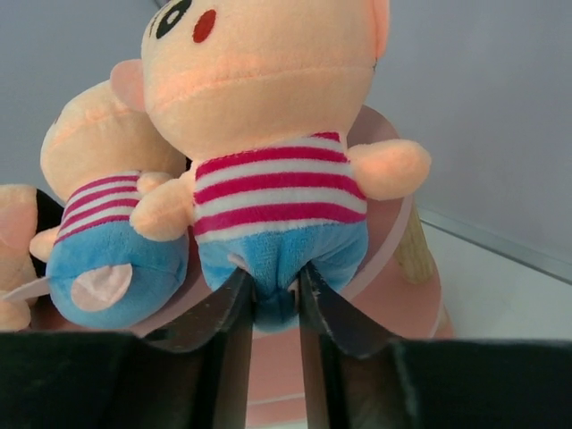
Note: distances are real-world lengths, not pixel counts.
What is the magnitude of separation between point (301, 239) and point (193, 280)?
0.106 m

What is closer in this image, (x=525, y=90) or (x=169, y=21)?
(x=169, y=21)

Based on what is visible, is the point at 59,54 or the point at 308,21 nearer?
the point at 308,21

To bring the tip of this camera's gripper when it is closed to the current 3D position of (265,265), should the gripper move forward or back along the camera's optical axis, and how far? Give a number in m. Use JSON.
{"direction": "back", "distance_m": 0.029}

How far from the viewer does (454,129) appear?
39.3 centimetres

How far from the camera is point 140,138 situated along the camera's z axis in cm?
20.9

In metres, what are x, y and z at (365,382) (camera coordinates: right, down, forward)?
(0.011, 0.023, 0.049)

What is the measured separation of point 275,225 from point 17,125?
0.567 metres

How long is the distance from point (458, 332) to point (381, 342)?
1.518 feet

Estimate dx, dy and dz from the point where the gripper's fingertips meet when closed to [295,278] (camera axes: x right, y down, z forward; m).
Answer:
(0.007, 0.002, -0.023)

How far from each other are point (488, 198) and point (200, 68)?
0.444 metres

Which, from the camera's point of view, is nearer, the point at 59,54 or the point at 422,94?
the point at 422,94

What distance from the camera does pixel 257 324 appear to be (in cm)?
12.8

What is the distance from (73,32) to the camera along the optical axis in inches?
20.04

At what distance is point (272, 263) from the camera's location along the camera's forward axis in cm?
12.0

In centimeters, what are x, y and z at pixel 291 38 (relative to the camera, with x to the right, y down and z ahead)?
(0.2, -5.6, 10.9)

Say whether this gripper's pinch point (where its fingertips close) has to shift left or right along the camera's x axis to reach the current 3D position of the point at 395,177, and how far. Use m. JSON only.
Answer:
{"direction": "right", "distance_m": 0.045}

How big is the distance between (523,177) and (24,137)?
0.671 metres

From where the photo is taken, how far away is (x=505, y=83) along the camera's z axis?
0.306 metres

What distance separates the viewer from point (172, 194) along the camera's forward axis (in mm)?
148

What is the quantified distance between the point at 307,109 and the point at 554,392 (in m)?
0.109

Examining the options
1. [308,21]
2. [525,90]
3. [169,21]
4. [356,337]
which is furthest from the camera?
[525,90]

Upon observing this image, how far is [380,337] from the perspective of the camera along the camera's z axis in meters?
0.071

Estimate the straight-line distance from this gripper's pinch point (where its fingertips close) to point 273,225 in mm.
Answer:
33

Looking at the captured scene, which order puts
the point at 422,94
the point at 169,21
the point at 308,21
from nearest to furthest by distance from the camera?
the point at 308,21
the point at 169,21
the point at 422,94

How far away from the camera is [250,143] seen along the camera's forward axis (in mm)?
130

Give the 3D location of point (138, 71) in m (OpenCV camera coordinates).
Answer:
(-0.067, -0.067, 0.158)
